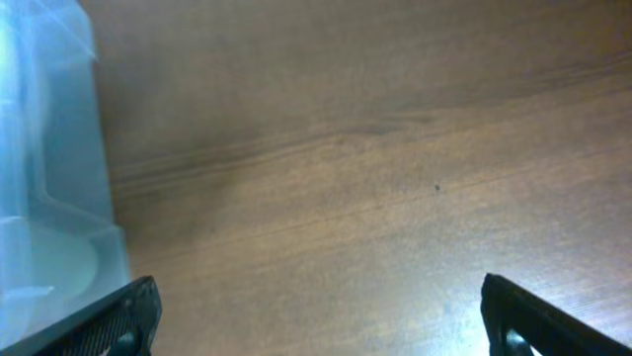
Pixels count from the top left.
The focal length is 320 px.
Operator: Tell me whether the container at (64, 266) is left or right of the end effector.
(1) left
(2) right
Robot: 1
Operator: What advance is still needed to bring the fingertips level with the container at (64, 266)?
(1) 12 cm
(2) 6 cm
Robot: 1
